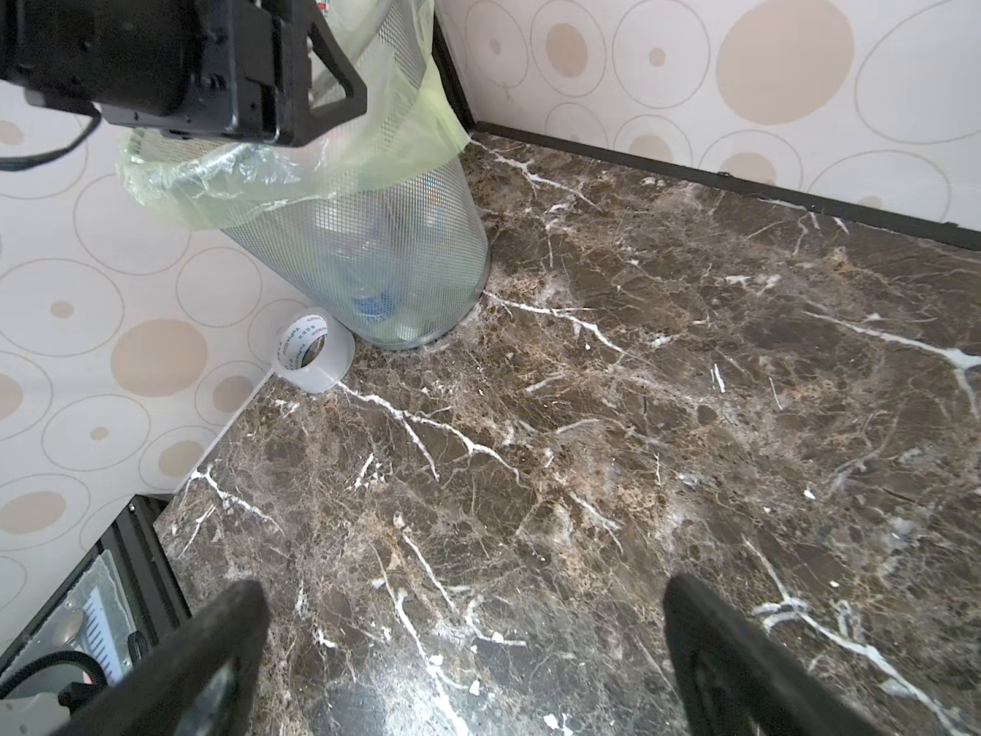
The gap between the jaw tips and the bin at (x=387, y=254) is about 327 millimetres.
